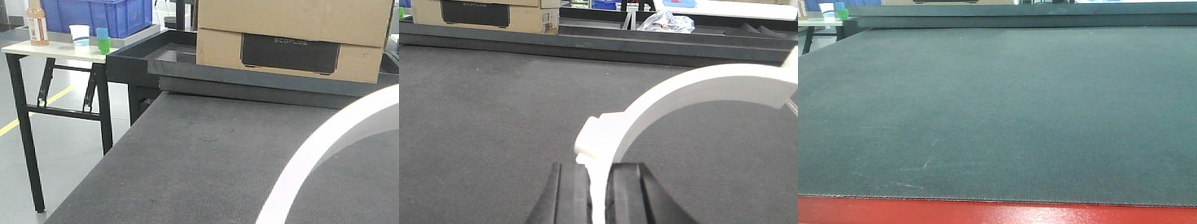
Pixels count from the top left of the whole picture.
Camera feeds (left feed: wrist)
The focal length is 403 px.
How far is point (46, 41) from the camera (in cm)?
154.0
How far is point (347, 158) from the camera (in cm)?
79.2
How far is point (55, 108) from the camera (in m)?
1.583
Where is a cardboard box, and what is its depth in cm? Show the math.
Location: (293, 14)
Edge pixels: (197, 36), (386, 36)
Size in pixels = 386 - 197 = 189 px
True size ≈ 45.7 cm
Depth = focal length * true size / size in pixels = 403 * 45.7 / 189 = 97.4 cm
